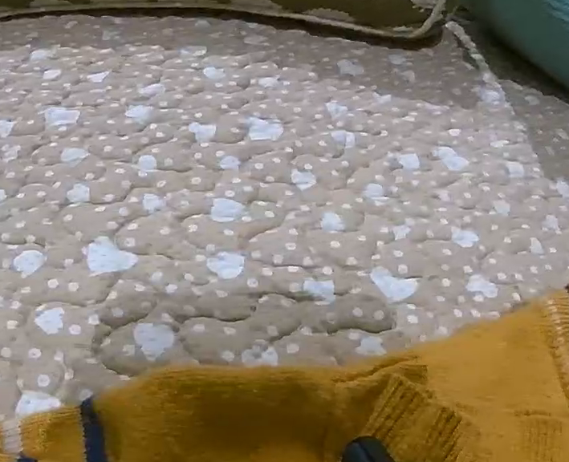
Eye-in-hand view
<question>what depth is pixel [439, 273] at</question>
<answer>Approx. 17.9 cm.</answer>
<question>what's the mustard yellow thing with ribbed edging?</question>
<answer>It's a knitted garment, likely a sweater.</answer>
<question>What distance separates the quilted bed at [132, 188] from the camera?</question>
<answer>Approx. 18.3 cm.</answer>
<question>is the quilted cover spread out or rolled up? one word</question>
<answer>spread</answer>
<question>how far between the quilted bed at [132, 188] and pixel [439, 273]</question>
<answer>Approx. 12.0 cm.</answer>
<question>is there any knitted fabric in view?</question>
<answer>Yes, there's a knitted piece along the bottom of the photo.</answer>
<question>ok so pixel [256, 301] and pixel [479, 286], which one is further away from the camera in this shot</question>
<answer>Pixel [479, 286].</answer>
